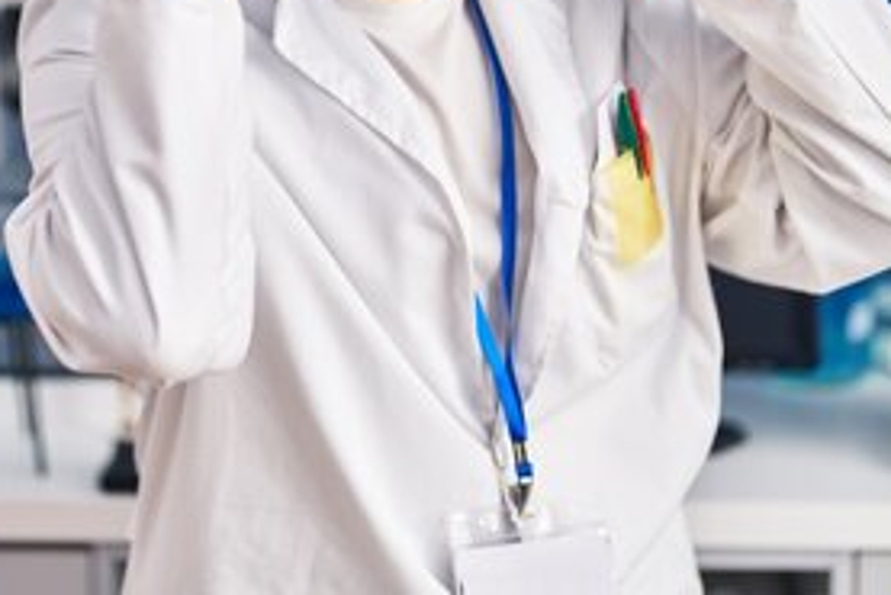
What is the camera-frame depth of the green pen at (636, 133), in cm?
148.5
